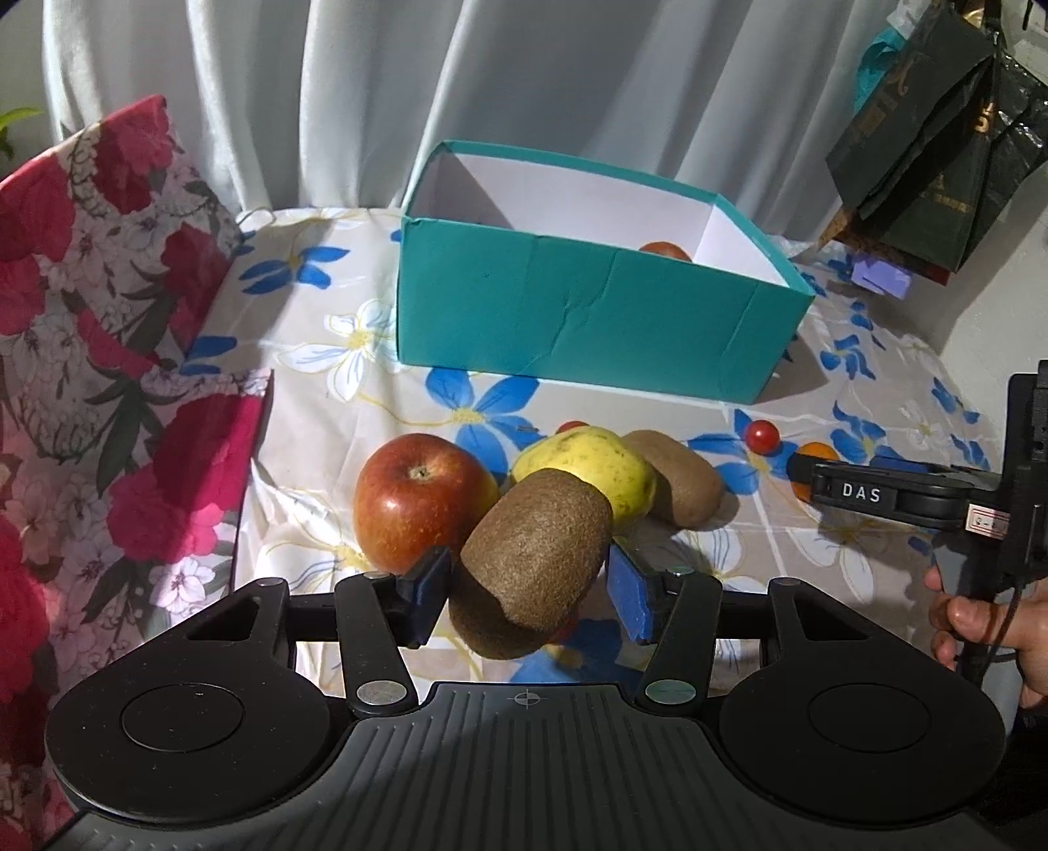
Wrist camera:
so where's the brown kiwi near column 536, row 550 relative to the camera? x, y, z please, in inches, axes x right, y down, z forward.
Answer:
(0.1, 1.3, 5.1)
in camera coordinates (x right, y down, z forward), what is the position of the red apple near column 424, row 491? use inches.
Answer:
(-1.6, 1.0, 7.9)
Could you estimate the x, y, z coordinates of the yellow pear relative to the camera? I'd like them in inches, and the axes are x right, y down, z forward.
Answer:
(1.2, 0.4, 9.0)
